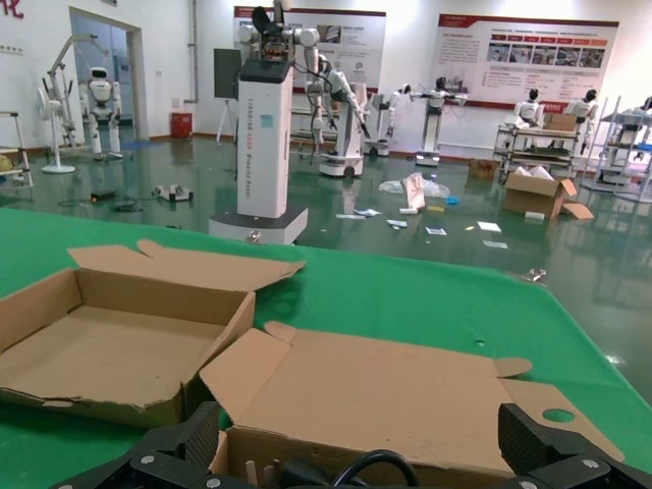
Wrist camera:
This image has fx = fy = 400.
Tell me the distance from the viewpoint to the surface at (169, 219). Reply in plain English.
3.44 m or so.

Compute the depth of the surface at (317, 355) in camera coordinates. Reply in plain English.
0.44 m from the camera.

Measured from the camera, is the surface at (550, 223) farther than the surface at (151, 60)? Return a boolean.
false

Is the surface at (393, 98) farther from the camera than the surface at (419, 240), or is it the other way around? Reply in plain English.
My answer is the surface at (393, 98).

